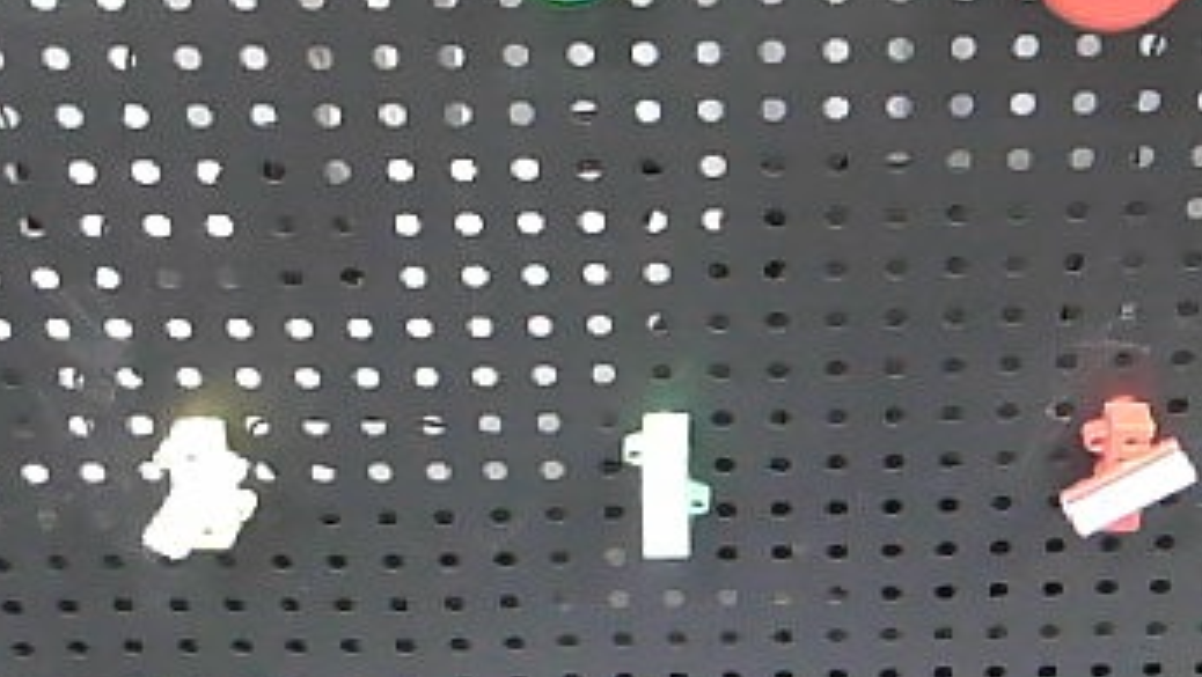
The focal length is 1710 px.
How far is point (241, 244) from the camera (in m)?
0.443
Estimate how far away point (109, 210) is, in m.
0.439
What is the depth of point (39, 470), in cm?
47.8
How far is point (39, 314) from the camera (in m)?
0.455
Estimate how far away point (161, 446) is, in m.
0.473
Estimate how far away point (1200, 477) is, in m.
0.484
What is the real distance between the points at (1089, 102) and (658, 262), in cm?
11.9
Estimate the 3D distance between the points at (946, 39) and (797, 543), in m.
0.160
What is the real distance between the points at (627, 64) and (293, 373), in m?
0.131
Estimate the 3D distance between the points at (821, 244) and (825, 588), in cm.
11.5
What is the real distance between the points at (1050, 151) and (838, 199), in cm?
5.6
